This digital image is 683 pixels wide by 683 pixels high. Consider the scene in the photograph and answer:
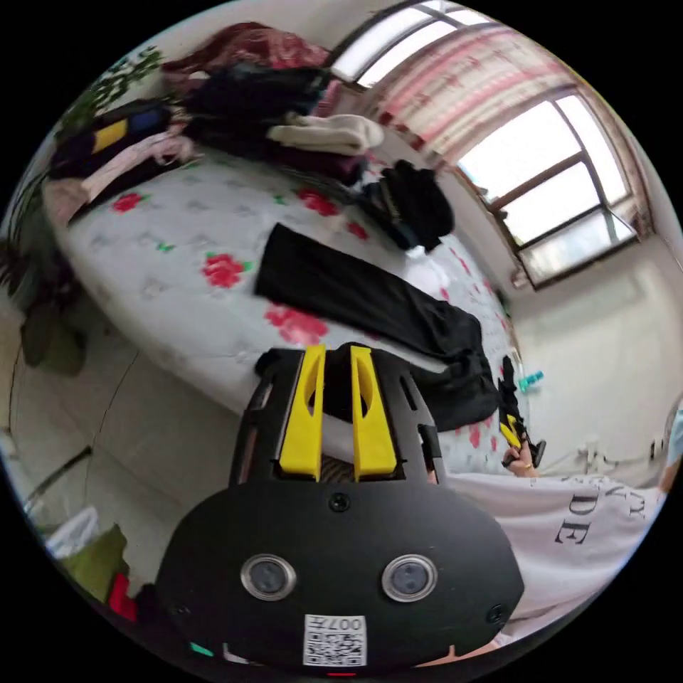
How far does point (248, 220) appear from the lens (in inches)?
13.14

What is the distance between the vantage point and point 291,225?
0.392 m

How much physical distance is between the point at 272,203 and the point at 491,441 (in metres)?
1.110

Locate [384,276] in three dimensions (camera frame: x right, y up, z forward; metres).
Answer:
(0.104, 0.183, 0.489)

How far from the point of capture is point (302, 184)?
0.468 metres

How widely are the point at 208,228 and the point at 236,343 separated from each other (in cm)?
23.5

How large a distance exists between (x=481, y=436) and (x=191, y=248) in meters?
0.981

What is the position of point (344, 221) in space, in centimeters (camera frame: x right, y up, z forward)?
(0.2, 36.1, 50.8)

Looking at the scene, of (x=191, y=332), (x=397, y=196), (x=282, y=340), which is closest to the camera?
(x=191, y=332)

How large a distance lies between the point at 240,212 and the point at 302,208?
170mm

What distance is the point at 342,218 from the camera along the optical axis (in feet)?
1.665

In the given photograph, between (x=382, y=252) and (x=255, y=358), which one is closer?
(x=255, y=358)

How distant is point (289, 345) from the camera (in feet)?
1.004

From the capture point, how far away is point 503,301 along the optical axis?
1668mm

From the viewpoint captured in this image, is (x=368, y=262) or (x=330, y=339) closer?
(x=330, y=339)

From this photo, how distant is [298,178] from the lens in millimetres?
457

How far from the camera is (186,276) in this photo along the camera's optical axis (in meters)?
0.239

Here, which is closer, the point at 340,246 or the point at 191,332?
the point at 191,332

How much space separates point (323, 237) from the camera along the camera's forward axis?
435 mm

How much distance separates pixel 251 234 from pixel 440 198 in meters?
0.480

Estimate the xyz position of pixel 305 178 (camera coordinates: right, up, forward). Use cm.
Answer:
(-11.3, 49.9, 46.2)

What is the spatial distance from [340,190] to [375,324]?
43.1 cm

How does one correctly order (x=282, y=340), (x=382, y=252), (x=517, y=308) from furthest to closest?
1. (x=517, y=308)
2. (x=382, y=252)
3. (x=282, y=340)
